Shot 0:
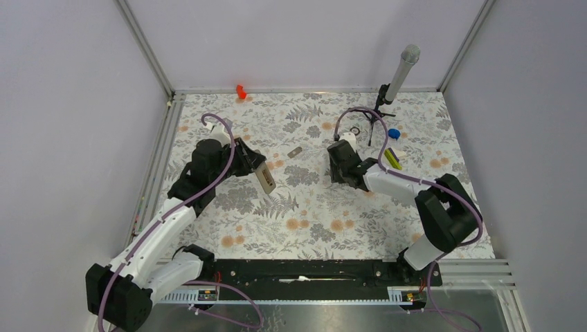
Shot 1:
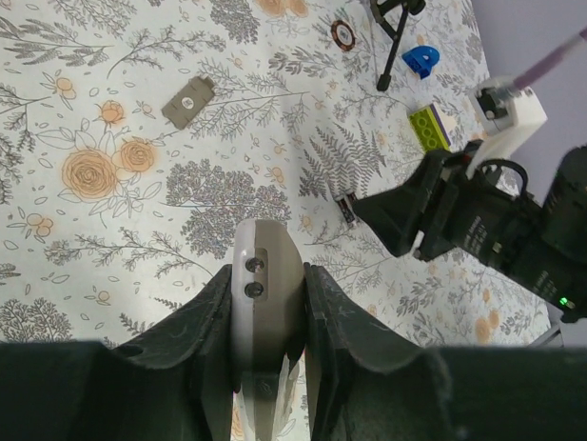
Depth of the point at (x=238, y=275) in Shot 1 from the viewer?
Approximately 11.5 cm.
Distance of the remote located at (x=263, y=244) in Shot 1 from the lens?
Approximately 12.0 cm.
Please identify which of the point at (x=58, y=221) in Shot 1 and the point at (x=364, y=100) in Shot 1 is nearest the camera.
The point at (x=58, y=221) in Shot 1.
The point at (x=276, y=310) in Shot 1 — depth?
Approximately 11.1 cm.
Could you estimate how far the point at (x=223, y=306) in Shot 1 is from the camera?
Approximately 10.2 cm.
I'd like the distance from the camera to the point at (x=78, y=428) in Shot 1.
Approximately 3.2 cm.
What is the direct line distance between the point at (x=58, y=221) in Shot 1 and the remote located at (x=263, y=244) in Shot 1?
Approximately 23.3 cm.
